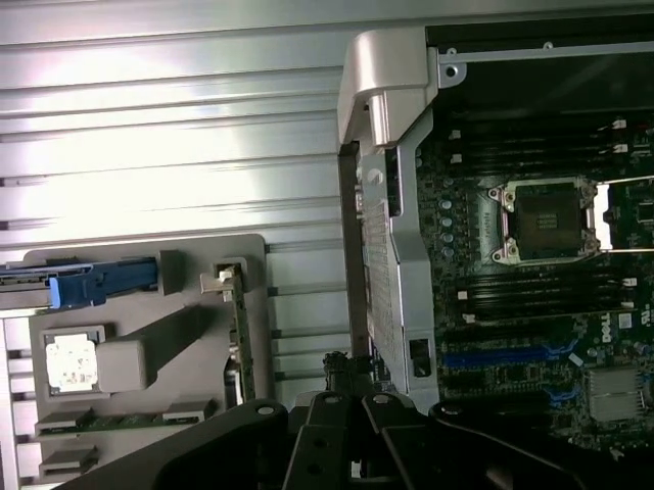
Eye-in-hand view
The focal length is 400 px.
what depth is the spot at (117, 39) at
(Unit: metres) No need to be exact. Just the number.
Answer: 0.36
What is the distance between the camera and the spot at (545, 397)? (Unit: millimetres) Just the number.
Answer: 358
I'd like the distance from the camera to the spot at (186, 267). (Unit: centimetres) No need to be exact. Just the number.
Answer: 36
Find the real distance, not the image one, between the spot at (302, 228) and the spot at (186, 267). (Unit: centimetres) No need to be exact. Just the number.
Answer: 11
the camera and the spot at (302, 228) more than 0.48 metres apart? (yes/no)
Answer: no
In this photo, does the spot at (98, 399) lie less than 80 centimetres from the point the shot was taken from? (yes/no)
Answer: yes
